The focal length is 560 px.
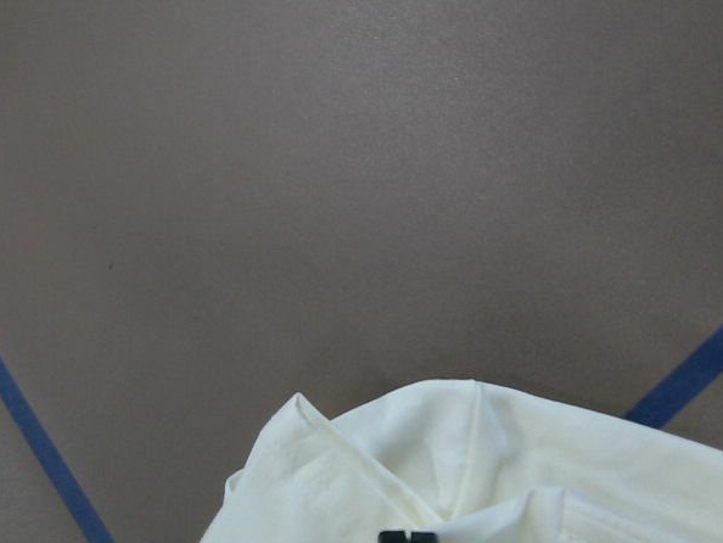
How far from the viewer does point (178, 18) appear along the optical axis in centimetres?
26.1

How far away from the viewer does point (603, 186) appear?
196 millimetres

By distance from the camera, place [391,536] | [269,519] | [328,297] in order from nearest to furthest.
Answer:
[391,536] < [269,519] < [328,297]

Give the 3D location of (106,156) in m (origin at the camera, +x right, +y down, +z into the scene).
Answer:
(-0.119, -0.054, 0.261)

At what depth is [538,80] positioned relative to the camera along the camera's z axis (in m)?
0.21

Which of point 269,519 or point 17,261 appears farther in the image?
point 17,261

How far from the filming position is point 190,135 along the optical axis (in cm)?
24.9

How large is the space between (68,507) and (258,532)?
0.321ft

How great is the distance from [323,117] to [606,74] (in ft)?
0.36

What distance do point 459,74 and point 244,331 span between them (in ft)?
0.43

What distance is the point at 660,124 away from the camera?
19.4 centimetres

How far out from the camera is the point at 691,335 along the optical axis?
0.18 m

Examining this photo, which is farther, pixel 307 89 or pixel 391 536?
pixel 307 89

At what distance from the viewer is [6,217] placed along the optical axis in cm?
27.2

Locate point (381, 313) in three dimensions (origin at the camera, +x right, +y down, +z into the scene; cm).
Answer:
(0.8, 1.6, 21.2)

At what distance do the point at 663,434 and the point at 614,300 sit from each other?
0.04m

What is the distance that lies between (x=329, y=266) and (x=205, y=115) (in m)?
0.09

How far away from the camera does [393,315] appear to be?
0.690 ft

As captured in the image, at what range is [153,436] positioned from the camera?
23.1cm

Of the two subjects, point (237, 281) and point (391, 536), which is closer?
point (391, 536)

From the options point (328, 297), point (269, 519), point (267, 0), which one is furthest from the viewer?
point (267, 0)

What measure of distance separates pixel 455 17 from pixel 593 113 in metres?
0.07

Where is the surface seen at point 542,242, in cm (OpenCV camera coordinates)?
(6.4, -1.0, 19.9)
